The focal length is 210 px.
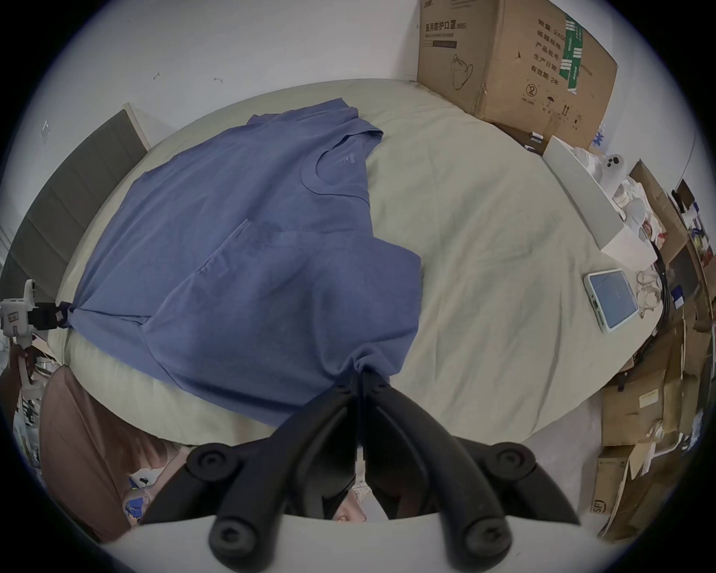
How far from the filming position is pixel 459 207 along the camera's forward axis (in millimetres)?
196

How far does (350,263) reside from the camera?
6.21 inches

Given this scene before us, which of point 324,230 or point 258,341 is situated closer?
point 258,341

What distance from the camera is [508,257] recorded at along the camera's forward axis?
16.6 centimetres

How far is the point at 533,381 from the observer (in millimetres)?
115

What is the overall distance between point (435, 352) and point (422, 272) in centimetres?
6.2

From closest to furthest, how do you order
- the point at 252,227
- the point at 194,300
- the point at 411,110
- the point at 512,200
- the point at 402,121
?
1. the point at 194,300
2. the point at 252,227
3. the point at 512,200
4. the point at 402,121
5. the point at 411,110

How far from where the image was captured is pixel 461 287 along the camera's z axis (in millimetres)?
154

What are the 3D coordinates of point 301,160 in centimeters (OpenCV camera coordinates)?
(-7.2, -16.1, 23.4)

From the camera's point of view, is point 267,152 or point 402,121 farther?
point 402,121

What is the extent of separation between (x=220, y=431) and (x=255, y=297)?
0.364ft

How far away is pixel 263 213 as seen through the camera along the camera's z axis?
0.644ft

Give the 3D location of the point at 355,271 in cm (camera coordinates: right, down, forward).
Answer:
(-0.2, -1.1, 15.5)

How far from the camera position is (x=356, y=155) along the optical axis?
23.3 centimetres

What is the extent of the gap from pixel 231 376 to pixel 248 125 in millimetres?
472

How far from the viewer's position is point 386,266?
0.522 ft

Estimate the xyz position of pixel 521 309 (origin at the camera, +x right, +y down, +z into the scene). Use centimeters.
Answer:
(13.8, 1.9, 14.3)

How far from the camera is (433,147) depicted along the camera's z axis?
261 millimetres

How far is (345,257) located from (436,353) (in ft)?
0.315

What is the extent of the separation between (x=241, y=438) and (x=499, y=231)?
291 millimetres

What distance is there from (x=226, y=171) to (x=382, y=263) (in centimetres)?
27.4

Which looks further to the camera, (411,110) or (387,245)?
(411,110)

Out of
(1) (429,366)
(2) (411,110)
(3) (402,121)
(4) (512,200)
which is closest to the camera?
(1) (429,366)
